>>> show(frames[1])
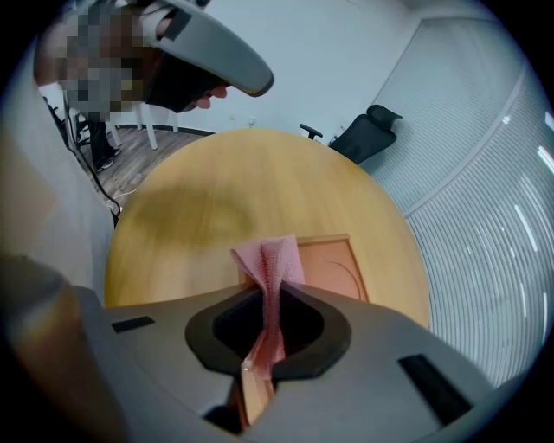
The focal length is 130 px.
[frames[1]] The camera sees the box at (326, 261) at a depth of 0.15 m.
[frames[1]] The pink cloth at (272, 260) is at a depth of 0.10 m.
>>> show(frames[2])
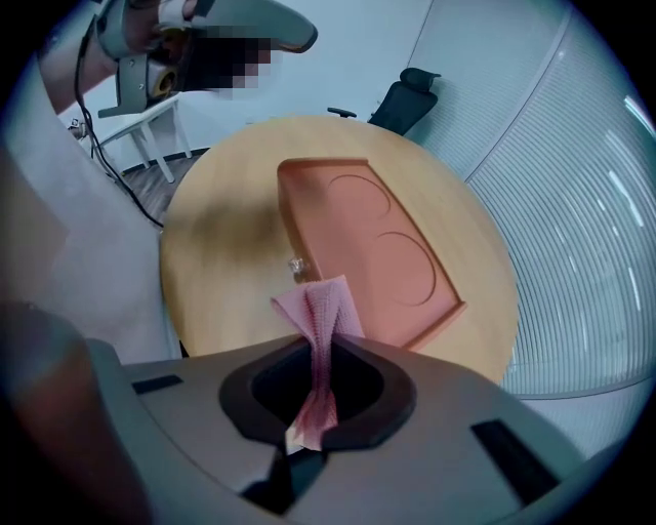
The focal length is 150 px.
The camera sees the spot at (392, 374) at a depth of 0.05 m.
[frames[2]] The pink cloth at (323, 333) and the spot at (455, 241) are 0.37 m apart.
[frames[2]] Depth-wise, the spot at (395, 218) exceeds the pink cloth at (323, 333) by 0.09 m.
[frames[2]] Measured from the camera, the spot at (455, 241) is 0.30 m away.
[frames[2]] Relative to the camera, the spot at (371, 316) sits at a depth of 0.13 m.
